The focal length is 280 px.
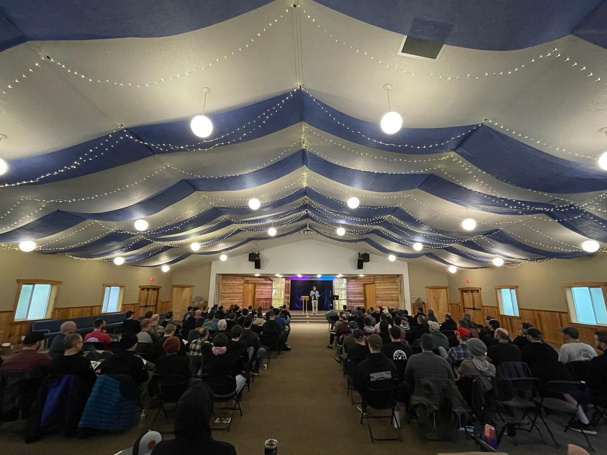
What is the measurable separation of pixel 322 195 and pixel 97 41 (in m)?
5.68

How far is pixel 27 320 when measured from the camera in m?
7.49

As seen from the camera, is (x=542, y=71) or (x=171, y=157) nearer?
(x=542, y=71)

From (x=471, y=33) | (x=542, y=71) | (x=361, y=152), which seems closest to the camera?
(x=471, y=33)

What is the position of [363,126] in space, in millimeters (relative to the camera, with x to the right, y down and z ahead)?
(815, -1371, 3840)

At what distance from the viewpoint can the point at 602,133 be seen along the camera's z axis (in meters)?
3.02

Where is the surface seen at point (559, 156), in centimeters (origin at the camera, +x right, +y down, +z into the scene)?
(317, -88, 348)

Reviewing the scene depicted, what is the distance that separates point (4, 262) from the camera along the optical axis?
6983 mm

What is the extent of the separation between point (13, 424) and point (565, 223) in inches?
348

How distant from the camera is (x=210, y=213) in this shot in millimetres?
7734

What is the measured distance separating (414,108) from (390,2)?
1625mm

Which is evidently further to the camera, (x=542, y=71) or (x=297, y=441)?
(x=297, y=441)

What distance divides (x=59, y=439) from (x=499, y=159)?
6.29 m

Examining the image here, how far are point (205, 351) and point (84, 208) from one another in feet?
12.5

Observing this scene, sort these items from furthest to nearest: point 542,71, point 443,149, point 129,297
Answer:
point 129,297 → point 443,149 → point 542,71

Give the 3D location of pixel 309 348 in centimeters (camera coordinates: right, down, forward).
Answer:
(19, 372, 859)

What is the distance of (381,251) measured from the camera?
518 inches

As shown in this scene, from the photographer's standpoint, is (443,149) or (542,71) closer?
(542,71)

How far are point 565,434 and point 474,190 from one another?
3515mm

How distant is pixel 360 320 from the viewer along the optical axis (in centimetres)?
778

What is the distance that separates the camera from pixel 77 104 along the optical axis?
3.13m

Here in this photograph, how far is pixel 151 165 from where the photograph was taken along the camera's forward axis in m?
4.78

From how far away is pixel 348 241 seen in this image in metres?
13.1
